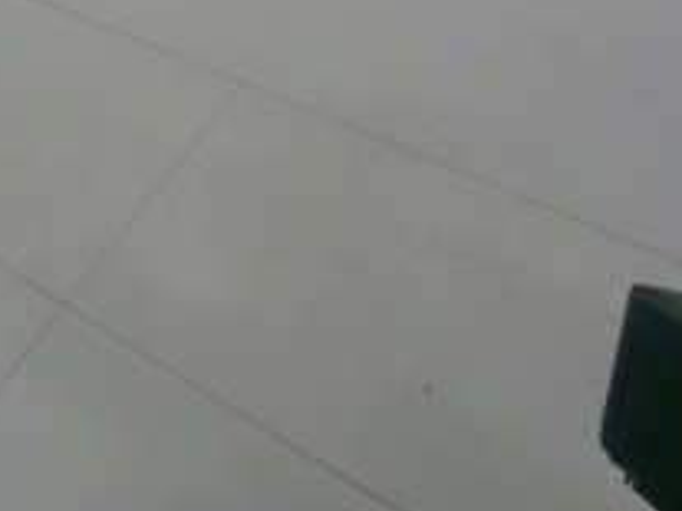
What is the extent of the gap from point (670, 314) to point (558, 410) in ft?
0.318

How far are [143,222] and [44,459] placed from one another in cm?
7.3

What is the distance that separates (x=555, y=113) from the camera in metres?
0.228

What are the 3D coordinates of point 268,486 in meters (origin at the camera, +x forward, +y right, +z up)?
(0.172, -0.018, -0.056)

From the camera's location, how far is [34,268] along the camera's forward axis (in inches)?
7.79

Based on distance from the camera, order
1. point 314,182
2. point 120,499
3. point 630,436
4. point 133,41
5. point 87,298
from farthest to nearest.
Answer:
point 133,41
point 314,182
point 87,298
point 120,499
point 630,436

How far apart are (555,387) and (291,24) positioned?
142mm

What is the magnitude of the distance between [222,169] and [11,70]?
0.293 ft

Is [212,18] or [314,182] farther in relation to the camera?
[212,18]

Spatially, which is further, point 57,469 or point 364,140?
point 364,140

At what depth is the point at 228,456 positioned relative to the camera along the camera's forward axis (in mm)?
175

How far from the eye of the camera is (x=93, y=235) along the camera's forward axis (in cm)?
20.4

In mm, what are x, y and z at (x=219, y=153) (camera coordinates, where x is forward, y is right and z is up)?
(219, -38, 32)

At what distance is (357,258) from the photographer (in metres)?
0.203

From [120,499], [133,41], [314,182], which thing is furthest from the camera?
[133,41]

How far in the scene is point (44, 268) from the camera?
198 millimetres

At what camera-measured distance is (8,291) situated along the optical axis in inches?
7.64

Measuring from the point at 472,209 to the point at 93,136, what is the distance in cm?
11.8

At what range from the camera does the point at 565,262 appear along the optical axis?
8.04 inches

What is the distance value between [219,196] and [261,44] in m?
0.062

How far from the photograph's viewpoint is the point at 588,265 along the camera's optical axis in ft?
0.668

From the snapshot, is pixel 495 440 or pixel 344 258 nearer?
pixel 495 440

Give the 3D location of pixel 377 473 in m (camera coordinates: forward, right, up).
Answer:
(0.175, 0.008, -0.052)
